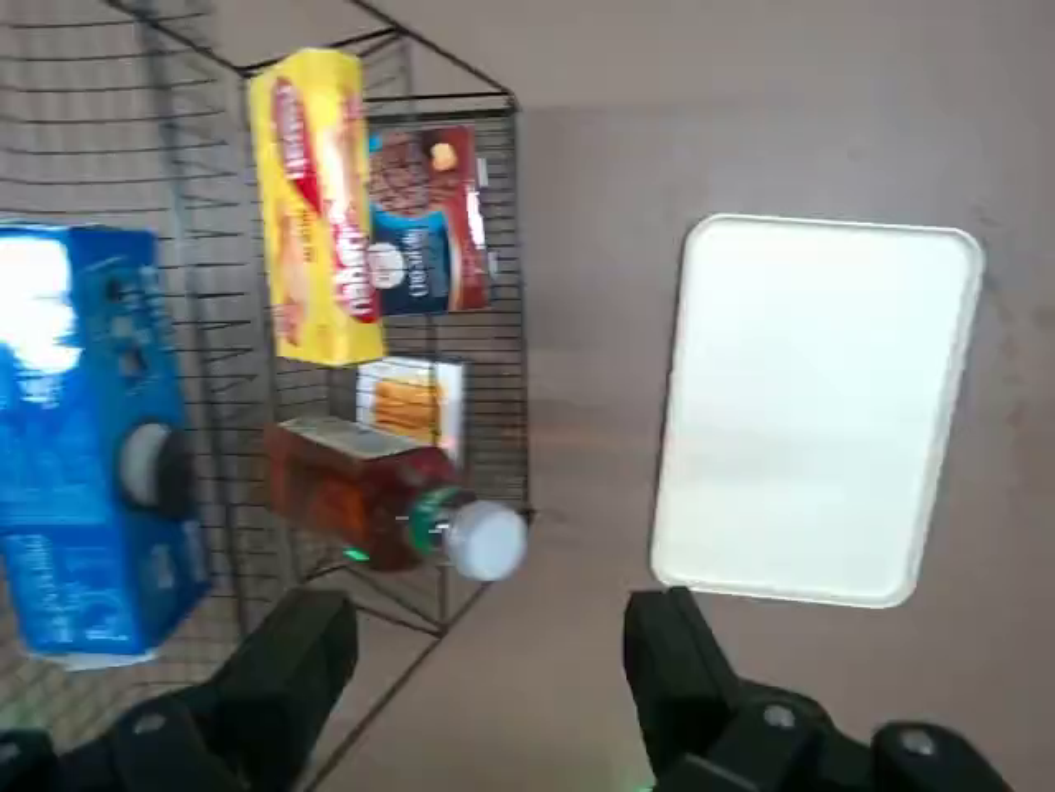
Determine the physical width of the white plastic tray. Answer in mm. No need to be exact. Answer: 275
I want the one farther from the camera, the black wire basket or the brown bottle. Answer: black wire basket
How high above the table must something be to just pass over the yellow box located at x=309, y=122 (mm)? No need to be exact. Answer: 219
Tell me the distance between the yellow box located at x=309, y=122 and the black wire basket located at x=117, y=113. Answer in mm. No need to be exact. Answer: 362
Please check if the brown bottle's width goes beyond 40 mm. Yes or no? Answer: yes
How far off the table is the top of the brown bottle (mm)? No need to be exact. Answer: 328
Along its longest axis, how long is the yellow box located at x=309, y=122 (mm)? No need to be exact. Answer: 196
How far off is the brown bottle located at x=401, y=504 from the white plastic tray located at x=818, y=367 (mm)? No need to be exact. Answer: 439
